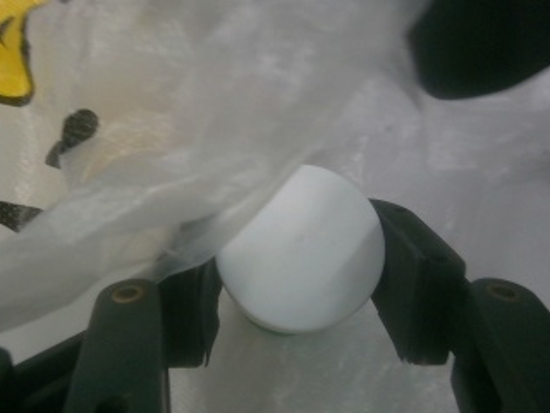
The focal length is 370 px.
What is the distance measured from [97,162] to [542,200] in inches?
7.76

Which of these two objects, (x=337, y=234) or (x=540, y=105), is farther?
(x=540, y=105)

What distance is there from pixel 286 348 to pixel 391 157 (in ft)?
0.32

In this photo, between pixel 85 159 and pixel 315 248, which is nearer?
pixel 315 248

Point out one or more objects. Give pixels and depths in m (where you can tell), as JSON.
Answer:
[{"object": "white ball", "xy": [303, 250], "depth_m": 0.075}, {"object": "plastic bag", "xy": [177, 110]}]

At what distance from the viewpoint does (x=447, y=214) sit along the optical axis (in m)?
0.17

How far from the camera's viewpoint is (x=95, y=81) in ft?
0.54

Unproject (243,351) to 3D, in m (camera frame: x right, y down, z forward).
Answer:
(-0.011, 0.051, 0.129)

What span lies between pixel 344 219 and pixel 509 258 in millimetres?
118

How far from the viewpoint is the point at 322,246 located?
0.07 m

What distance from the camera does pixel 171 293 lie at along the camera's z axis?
0.235 feet

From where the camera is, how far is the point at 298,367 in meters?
0.13

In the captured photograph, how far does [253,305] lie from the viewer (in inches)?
2.82

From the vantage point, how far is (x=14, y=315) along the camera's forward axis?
107mm

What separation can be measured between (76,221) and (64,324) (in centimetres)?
3.3

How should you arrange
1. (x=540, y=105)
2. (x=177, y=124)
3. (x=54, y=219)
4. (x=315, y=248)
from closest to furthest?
(x=315, y=248)
(x=54, y=219)
(x=177, y=124)
(x=540, y=105)

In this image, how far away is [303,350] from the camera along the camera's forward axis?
5.18 inches

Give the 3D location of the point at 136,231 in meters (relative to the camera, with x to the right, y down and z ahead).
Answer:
(-0.048, 0.009, 0.128)
